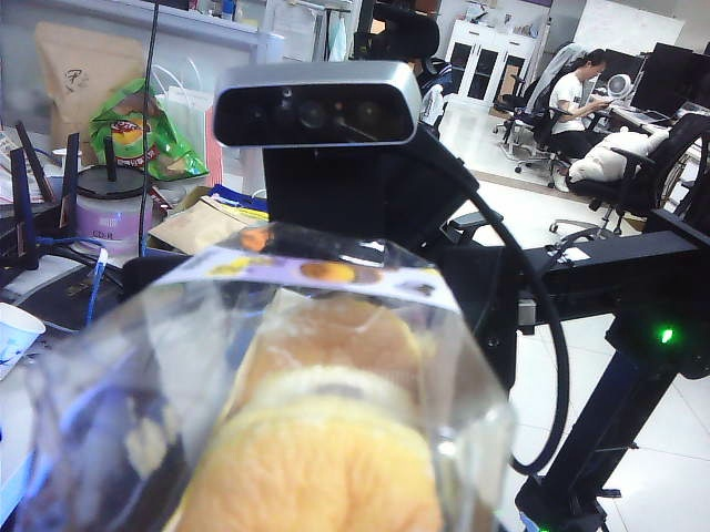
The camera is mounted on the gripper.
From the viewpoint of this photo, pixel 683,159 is 315.2 cm away.
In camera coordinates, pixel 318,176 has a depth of 19.4 cm.
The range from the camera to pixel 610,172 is 355.0 cm.
